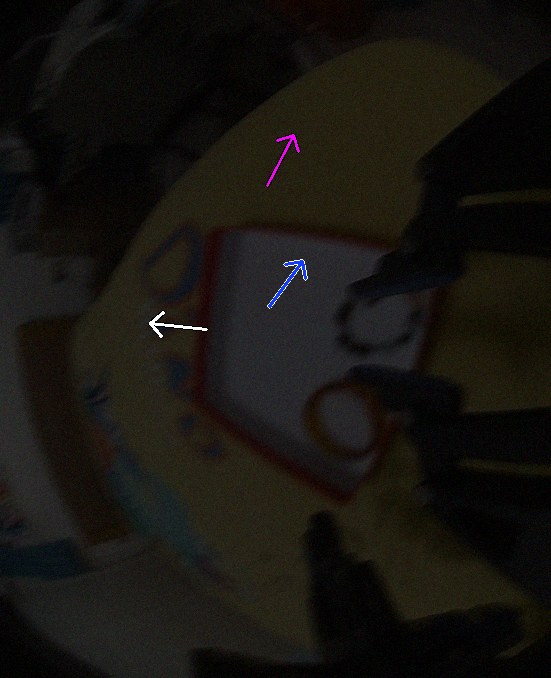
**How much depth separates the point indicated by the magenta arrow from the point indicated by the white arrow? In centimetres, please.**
Roughly 21.6 centimetres

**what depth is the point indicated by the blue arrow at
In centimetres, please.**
Roughly 21.9 centimetres

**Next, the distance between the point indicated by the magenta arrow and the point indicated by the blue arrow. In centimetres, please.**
Roughly 13.6 centimetres

